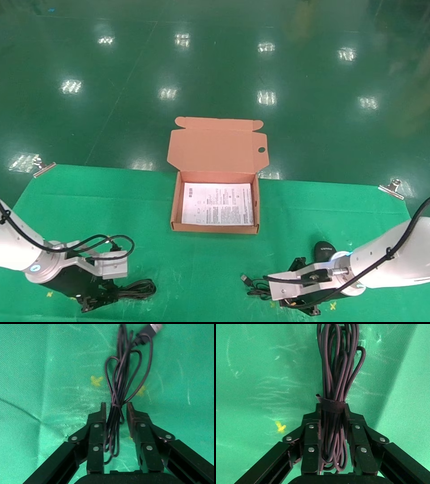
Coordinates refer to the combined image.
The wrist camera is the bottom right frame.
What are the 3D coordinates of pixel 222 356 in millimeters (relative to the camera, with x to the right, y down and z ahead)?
(-106, -50, 155)

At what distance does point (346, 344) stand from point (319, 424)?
8.2 centimetres

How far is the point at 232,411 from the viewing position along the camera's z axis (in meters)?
0.17

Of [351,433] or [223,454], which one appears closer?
[351,433]

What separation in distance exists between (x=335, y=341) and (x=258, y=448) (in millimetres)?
155

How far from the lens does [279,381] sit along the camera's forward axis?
0.533ft

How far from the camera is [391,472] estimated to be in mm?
94

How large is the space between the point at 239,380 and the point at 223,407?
3.7 centimetres

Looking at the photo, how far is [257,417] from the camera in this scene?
17.1 cm

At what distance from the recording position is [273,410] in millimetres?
170

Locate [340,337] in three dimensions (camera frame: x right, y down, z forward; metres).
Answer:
(0.017, -0.063, 0.138)

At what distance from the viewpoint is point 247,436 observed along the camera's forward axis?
17.6 centimetres

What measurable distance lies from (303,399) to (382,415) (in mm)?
97

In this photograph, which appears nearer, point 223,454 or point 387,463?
point 387,463

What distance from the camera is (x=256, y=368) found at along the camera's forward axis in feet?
0.52

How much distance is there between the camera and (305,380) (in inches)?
6.43

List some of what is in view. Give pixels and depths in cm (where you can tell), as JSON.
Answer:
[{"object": "cable", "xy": [337, 374]}, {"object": "strap", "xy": [332, 407], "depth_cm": 14.5}]
